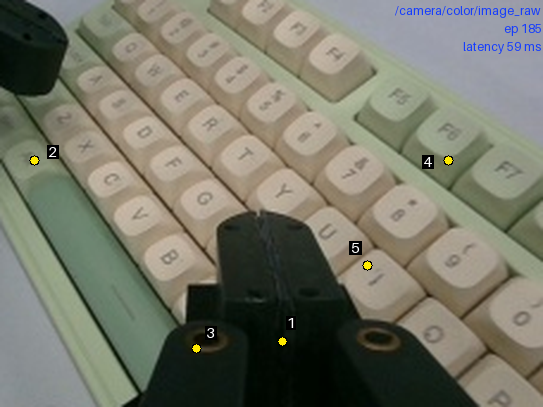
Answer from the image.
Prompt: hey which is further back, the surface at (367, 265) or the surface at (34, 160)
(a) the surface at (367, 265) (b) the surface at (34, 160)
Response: b

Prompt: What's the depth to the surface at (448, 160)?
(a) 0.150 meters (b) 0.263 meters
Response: a

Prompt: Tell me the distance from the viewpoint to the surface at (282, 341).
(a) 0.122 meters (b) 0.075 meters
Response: b

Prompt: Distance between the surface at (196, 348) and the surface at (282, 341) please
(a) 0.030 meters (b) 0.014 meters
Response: b

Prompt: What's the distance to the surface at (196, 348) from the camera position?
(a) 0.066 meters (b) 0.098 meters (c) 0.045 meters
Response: a

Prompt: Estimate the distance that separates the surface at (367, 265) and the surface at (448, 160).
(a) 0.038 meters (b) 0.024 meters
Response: a

